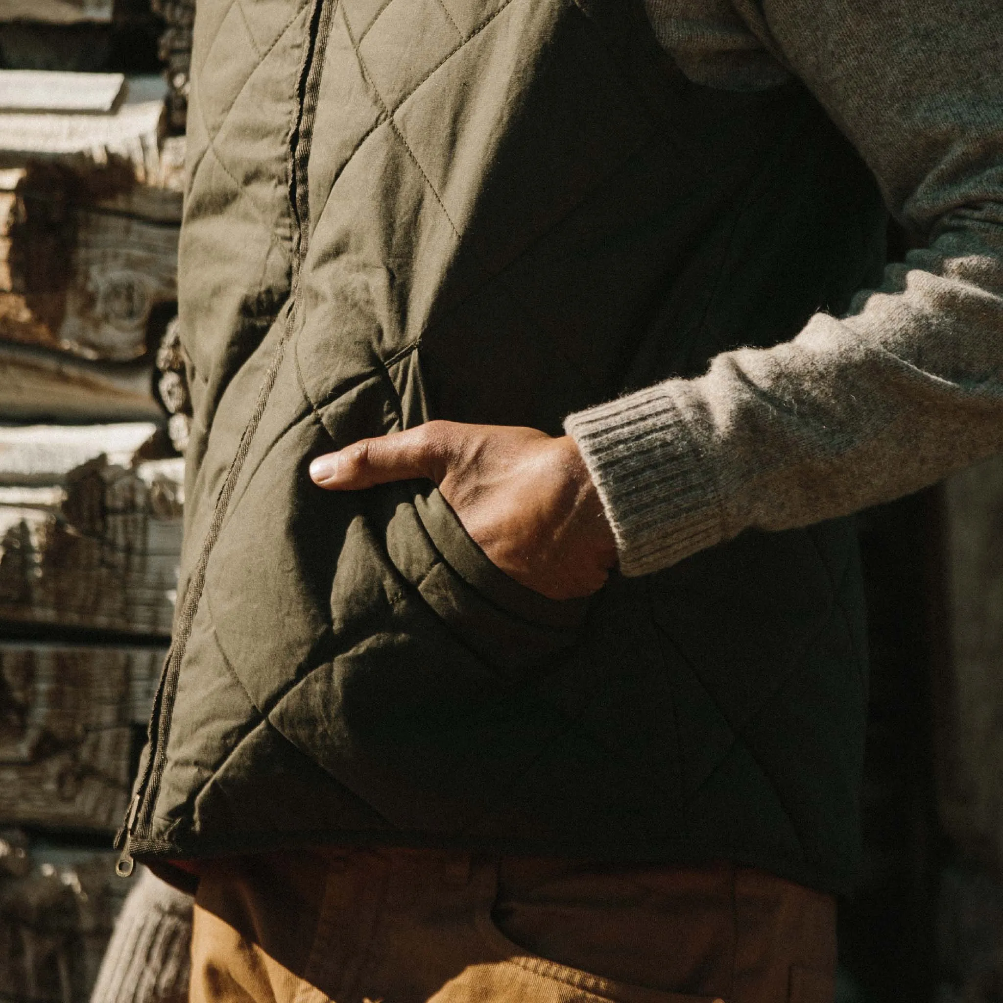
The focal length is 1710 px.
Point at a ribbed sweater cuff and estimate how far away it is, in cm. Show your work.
Pixel: (649, 477)
Edge pixels: (619, 399), (681, 558)
Apparent span = √((681 − 619)² + (558 − 399)²) = 171 px
Physical span ≈ 8.3 cm
Depth = focal length × physical span / apparent span = 1710 × 8.3 / 171 = 83.0 cm
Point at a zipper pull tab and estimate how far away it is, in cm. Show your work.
Pixel: (126, 853)
Edge pixels: (122, 876), (136, 791)
Apparent span = √((136 − 122)² + (876 − 791)²) = 86 px
Physical span ≈ 5.0 cm
Depth = focal length × physical span / apparent span = 1710 × 5.0 / 86 = 99.4 cm
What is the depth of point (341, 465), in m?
0.90
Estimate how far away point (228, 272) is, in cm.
101.0
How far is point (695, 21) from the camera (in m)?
0.86
